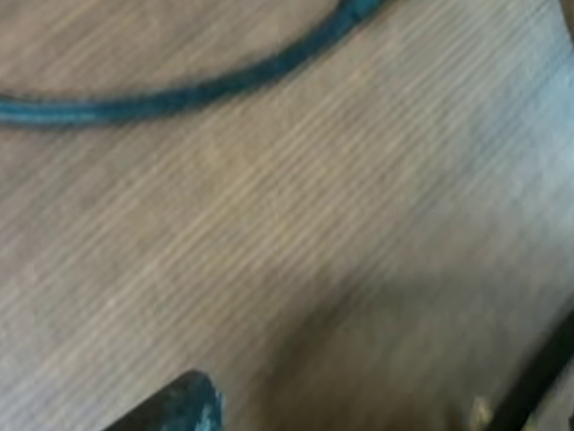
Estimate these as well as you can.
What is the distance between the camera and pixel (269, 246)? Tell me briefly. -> Roughly 0.126 metres from the viewpoint.
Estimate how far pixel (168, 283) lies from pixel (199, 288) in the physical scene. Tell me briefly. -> Close to 0.006 metres.
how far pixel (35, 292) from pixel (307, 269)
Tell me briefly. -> Best guess: 0.050 metres.
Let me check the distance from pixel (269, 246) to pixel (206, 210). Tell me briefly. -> About 0.014 metres.
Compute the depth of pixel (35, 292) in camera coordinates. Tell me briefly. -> I'd say 0.125 metres.
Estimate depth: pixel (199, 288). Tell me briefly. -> It's about 0.124 metres away.
